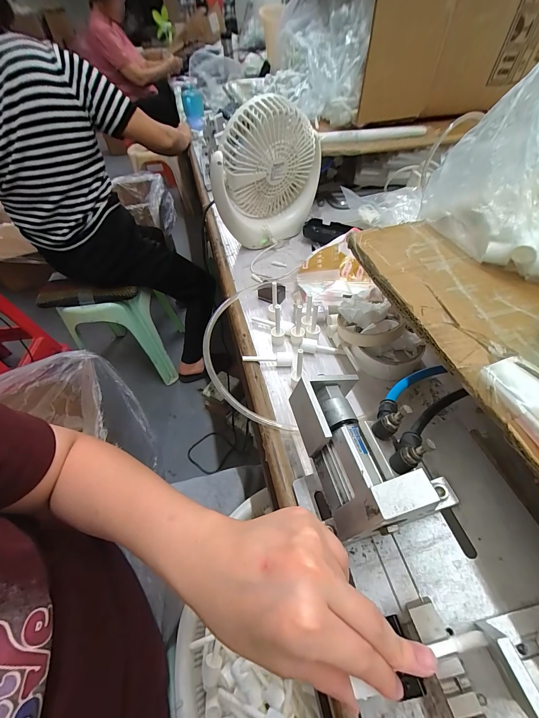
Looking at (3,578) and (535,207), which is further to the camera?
(535,207)

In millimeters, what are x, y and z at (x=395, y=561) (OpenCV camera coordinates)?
(95, 153, 223)

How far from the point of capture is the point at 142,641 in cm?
30.1

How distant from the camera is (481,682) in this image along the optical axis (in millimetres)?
179

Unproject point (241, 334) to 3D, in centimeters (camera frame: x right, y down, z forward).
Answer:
(-3.9, -3.4, 41.6)

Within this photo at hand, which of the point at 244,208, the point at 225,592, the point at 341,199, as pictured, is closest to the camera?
the point at 225,592

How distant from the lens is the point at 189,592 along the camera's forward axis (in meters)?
0.168

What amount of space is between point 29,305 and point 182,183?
127.3 centimetres

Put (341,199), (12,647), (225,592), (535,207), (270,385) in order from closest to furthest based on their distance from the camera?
(225,592)
(12,647)
(535,207)
(270,385)
(341,199)

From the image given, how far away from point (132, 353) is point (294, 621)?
155.4 centimetres

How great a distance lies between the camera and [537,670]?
0.557 feet

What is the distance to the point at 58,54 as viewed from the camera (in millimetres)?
604

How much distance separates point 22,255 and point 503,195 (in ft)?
6.189

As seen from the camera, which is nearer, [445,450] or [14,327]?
[445,450]

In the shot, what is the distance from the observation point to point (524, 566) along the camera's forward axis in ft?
0.649

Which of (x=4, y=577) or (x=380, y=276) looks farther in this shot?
(x=380, y=276)

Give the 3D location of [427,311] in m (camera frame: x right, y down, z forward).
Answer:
(0.129, -0.039, 0.242)

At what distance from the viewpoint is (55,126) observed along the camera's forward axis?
2.162 feet

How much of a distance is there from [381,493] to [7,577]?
0.776 ft

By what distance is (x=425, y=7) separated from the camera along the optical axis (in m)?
0.517

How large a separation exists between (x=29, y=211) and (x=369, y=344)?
35.32 inches

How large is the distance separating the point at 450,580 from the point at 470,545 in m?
0.028

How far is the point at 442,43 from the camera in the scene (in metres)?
0.579
